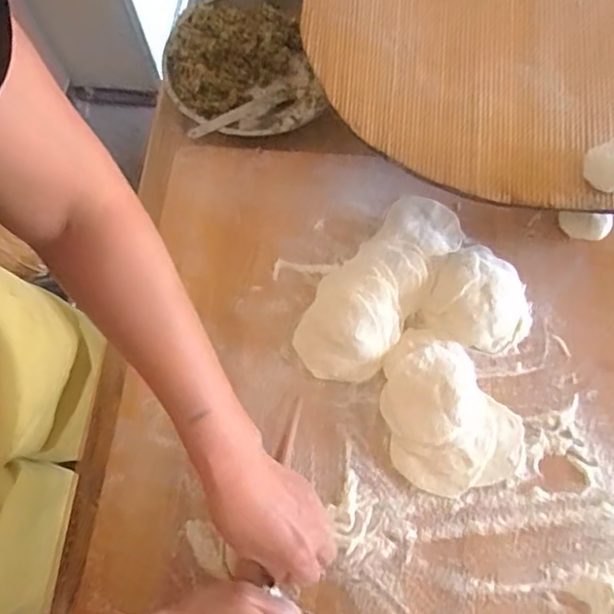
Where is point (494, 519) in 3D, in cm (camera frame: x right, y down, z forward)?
(16.8, 19.1, 54.3)

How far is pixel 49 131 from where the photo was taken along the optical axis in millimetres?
323

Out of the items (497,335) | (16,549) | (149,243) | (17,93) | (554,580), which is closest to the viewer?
(17,93)

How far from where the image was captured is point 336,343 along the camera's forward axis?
59.4 centimetres

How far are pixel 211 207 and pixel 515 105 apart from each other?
325 mm

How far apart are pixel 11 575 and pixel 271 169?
20.76 inches

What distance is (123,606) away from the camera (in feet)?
1.750

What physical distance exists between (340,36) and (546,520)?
0.502m

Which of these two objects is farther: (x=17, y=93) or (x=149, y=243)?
(x=149, y=243)

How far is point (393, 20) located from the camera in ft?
2.004

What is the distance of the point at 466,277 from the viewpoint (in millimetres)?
597

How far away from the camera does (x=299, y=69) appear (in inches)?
29.88

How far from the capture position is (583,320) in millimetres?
604

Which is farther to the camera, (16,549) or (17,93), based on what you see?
(16,549)

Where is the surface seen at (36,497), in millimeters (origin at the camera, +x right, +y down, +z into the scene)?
(-309, 218, 692)

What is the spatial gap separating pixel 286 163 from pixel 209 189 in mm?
93

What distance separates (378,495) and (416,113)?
36.3 centimetres

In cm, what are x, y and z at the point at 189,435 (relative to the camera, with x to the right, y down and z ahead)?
(-8.4, 9.1, 43.2)

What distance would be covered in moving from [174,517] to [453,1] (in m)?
0.588

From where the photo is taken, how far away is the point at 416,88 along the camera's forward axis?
59.2 centimetres

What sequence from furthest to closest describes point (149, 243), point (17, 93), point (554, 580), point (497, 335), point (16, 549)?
point (16, 549)
point (497, 335)
point (554, 580)
point (149, 243)
point (17, 93)

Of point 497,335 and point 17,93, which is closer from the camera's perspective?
point 17,93

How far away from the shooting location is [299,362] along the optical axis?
0.603 metres
